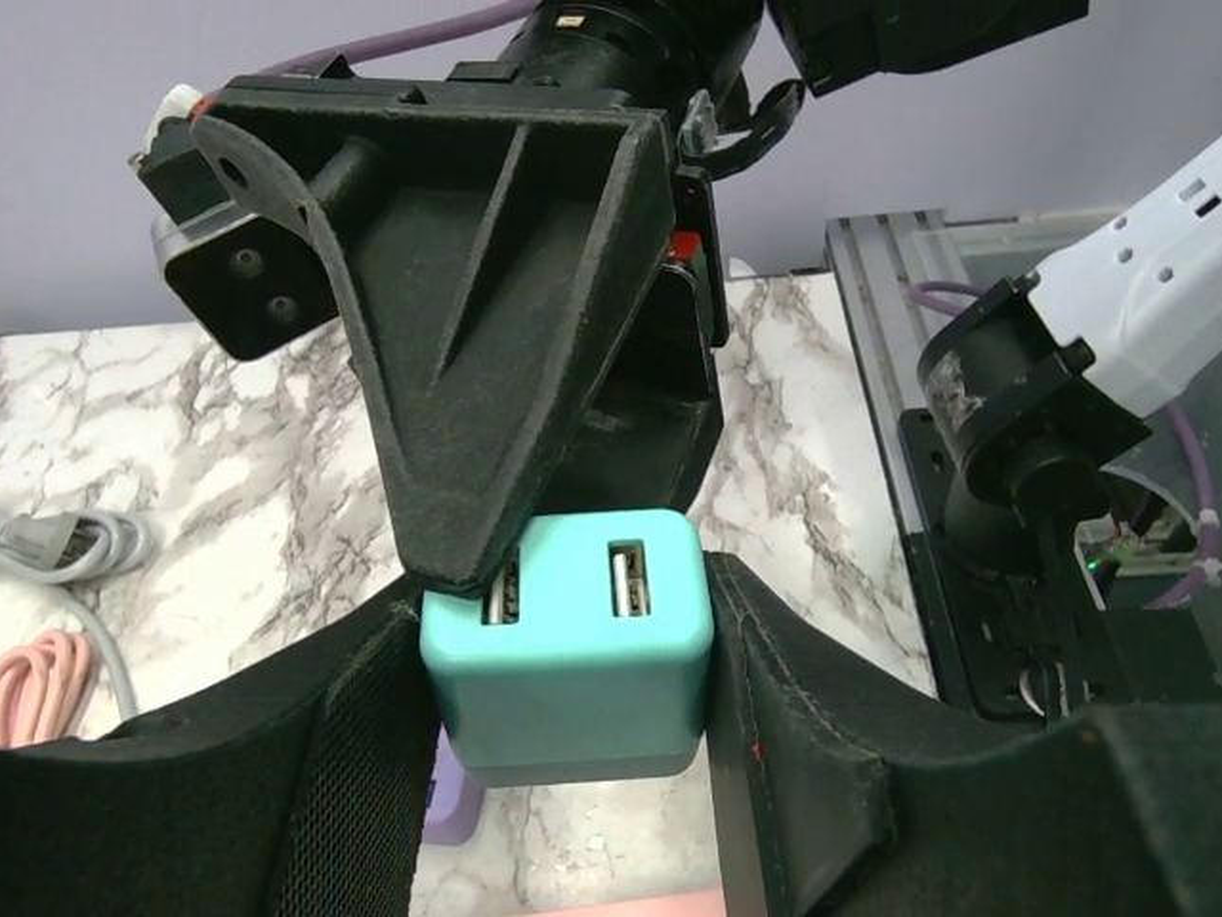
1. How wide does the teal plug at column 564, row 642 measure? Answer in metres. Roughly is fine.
0.04
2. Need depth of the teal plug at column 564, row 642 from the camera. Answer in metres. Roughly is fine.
0.11
